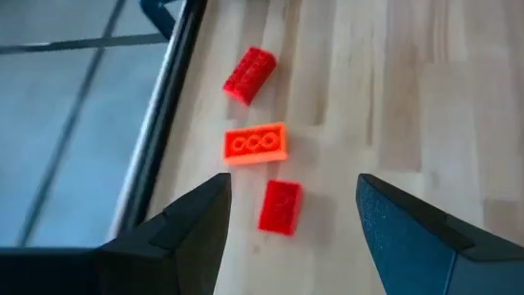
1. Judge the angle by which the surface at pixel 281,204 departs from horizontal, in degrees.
7
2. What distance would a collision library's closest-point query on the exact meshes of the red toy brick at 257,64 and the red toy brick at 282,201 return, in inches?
3.9
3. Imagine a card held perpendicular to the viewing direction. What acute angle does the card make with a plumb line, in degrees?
62
